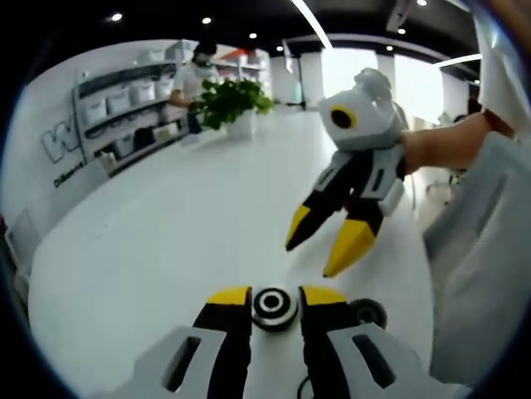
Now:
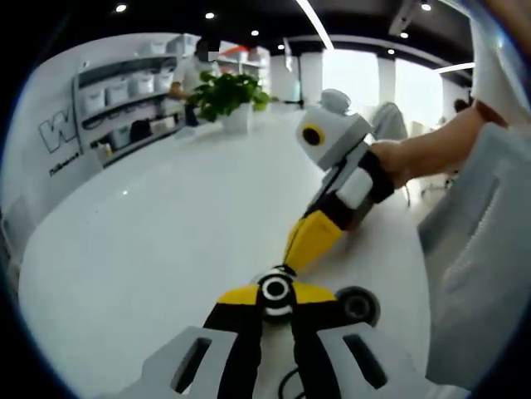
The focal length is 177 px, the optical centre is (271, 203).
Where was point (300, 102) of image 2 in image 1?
[302, 104]
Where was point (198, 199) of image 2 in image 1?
[208, 212]
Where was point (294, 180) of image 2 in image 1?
[303, 189]
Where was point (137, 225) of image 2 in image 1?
[148, 239]
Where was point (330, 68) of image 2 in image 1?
[330, 68]
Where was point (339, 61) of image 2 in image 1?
[339, 60]
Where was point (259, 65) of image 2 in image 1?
[259, 67]
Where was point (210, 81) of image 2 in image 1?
[212, 89]
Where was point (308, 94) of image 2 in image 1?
[309, 95]
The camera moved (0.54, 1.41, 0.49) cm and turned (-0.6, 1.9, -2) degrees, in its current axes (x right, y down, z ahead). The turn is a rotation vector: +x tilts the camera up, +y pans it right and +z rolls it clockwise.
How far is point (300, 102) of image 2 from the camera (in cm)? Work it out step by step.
Same point in image 1: (302, 104)
Lens distortion: too large to triangulate
Estimated depth: about 175.9 cm
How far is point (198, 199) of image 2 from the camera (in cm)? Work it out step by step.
Same point in image 1: (208, 212)
Lens distortion: small
Without the rotation = (208, 212) rotated by (0.6, -1.9, 2) degrees = (201, 208)
Disparity in y = 208 - 199 = 9 px, too small to triangulate
Estimated depth: about 27.0 cm
